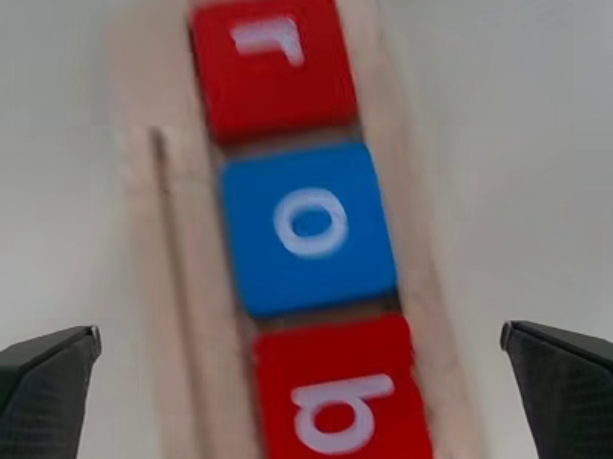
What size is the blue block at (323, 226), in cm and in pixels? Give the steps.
True size ≈ 2.9 cm
Edge pixels: (229, 242), (384, 216)
Apparent size = sqrt((384 - 229)^2 + (242 - 216)^2) = 157 px
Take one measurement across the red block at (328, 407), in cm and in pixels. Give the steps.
True size ≈ 2.8 cm
Edge pixels: (263, 418), (419, 392)
Apparent size = sqrt((419 - 263)^2 + (418 - 392)^2) = 158 px
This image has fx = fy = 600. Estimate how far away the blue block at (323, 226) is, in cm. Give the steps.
Distance from the camera = focal length * true size / apparent size = 600 * 2.9 / 157 = 11.1 cm
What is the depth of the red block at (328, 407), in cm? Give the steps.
Distance from the camera = focal length * true size / apparent size = 600 * 2.8 / 158 = 10.6 cm
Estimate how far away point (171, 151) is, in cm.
12.2
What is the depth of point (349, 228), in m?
0.111
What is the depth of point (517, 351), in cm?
9.9
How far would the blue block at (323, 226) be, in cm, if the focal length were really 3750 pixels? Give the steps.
Distance from the camera = focal length * true size / apparent size = 3750 * 2.9 / 157 = 69.3 cm
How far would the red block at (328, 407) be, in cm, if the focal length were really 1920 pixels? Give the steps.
Distance from the camera = focal length * true size / apparent size = 1920 * 2.8 / 158 = 34.0 cm
